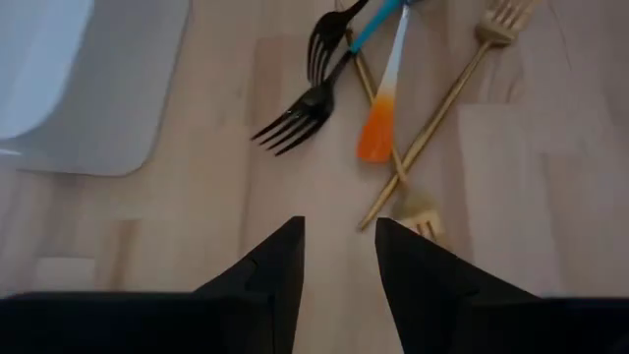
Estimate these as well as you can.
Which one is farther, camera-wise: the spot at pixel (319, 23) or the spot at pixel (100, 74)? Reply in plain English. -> I think the spot at pixel (319, 23).
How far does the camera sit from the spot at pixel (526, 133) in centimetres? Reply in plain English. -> 20 centimeters or so.
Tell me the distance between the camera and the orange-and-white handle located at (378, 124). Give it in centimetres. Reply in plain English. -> About 19 centimeters from the camera.
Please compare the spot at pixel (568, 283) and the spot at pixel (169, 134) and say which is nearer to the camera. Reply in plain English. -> The spot at pixel (568, 283) is nearer.
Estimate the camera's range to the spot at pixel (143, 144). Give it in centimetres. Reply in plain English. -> Looks like 21 centimeters.
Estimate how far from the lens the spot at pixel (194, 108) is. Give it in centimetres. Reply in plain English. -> The camera is 23 centimeters from the spot at pixel (194, 108).
